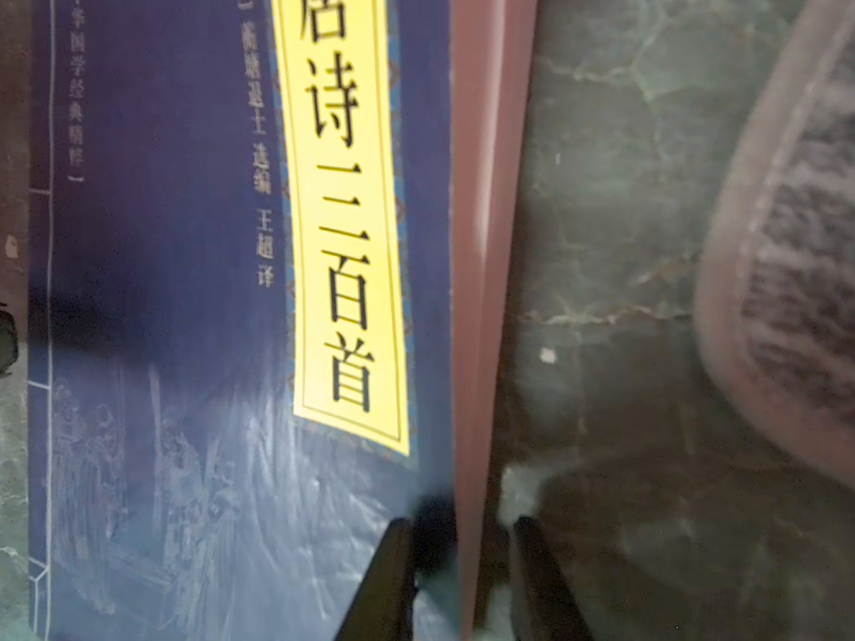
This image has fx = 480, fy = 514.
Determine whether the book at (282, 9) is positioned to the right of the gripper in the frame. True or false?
False

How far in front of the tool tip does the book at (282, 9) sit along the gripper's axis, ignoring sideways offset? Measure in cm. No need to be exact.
Around 4 cm to go.

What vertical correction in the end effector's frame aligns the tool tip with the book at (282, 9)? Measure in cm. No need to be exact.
It's 9 cm up.

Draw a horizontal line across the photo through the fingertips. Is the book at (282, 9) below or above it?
In the photo, the book at (282, 9) is above the fingertips.

